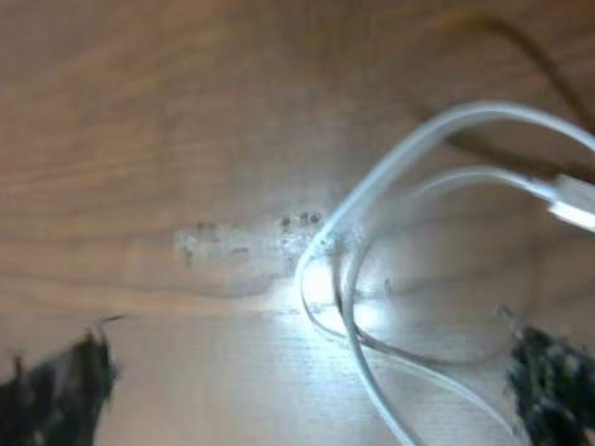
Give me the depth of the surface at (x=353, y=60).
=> Looks like 14.1 centimetres.
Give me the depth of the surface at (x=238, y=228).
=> Looks like 18.3 centimetres.
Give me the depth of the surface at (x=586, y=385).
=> Looks like 7.1 centimetres.
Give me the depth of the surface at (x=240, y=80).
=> Looks like 15.7 centimetres.
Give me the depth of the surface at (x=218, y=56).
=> Looks like 15.5 centimetres.
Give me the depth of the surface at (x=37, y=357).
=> Looks like 27.9 centimetres.
